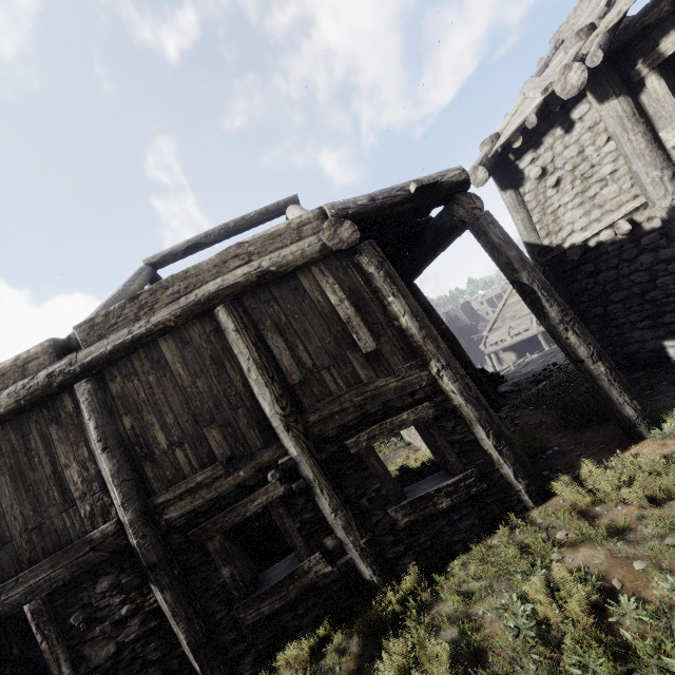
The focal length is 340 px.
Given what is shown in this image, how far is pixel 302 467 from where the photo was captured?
4840 mm

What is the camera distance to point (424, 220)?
7.03m

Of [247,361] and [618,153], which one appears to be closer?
[247,361]

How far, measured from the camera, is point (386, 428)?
16.1ft

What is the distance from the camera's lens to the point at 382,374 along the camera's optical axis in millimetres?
5121

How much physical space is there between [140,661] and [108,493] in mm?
2218

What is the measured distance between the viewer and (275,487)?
15.7ft

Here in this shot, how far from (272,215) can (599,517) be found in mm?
9874

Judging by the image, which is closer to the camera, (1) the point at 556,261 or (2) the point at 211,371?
(2) the point at 211,371

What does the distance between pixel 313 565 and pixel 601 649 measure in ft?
10.3

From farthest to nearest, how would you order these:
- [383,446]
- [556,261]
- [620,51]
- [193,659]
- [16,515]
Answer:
[383,446] → [556,261] → [620,51] → [16,515] → [193,659]

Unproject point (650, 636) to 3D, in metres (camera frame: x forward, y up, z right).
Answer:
(2.72, -2.41, 2.52)

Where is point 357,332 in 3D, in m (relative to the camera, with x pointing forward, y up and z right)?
(5.13, 0.07, 0.30)

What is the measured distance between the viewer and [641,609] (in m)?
2.94

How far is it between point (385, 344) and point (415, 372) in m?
0.62

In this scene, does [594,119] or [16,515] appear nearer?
[16,515]

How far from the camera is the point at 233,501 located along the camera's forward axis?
4855 mm

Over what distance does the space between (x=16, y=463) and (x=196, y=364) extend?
9.56 feet

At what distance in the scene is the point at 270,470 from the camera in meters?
4.88

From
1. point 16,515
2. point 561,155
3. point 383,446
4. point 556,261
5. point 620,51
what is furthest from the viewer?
point 383,446

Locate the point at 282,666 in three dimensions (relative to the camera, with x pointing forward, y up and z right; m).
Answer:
(4.23, -4.11, -0.69)

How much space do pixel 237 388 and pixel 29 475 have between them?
3198 millimetres

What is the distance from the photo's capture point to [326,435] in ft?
16.5
